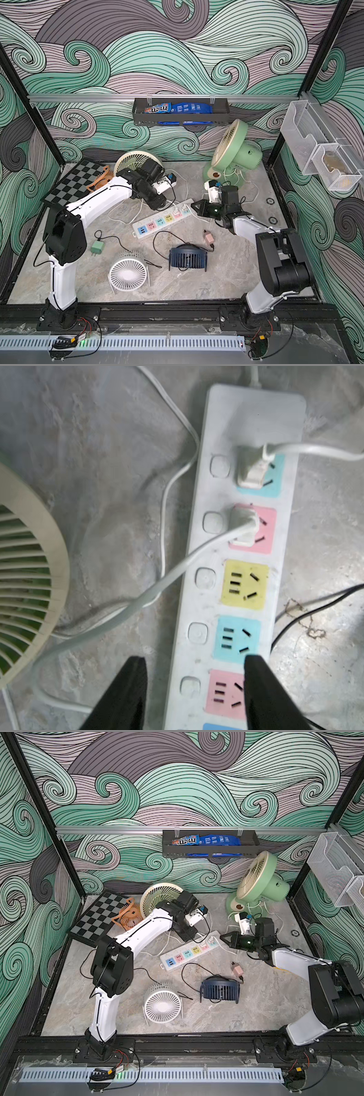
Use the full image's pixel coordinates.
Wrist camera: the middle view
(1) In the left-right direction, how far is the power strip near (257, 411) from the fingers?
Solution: Right 4.8cm.
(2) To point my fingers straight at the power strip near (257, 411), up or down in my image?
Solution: Up.
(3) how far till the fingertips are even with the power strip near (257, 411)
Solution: 13.4cm.
